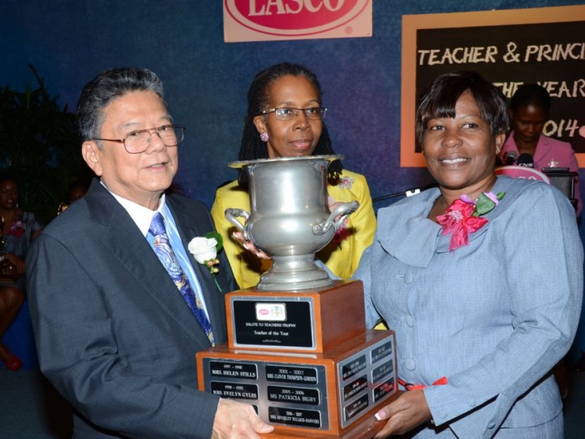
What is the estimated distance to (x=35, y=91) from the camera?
21.9ft

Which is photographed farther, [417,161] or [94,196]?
[417,161]

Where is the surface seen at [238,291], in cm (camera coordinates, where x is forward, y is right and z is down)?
(161, -14, 18)

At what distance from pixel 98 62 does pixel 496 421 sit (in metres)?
6.22

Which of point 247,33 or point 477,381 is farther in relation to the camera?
point 247,33

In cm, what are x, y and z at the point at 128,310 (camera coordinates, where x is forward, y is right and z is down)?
(164, -42, 23)

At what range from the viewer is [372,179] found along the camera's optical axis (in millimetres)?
6140

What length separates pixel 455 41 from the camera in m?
5.69

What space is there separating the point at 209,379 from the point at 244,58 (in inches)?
203

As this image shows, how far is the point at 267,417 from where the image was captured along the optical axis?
154 cm

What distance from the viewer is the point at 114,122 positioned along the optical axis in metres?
1.72

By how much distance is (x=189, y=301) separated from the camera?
1.79 m

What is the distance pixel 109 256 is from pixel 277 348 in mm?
513

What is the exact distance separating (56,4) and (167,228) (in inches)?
233

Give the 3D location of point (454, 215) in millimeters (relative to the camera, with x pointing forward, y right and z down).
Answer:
(1742, 444, -11)

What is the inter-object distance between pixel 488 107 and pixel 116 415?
127 cm

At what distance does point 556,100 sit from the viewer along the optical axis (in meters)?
5.53

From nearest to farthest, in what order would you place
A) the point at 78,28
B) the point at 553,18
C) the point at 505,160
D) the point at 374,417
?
the point at 374,417
the point at 505,160
the point at 553,18
the point at 78,28

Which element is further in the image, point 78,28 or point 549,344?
point 78,28

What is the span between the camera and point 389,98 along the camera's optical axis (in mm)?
5999

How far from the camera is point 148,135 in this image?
175 centimetres

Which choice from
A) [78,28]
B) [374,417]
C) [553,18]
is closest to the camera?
[374,417]

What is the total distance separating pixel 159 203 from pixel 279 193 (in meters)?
0.52
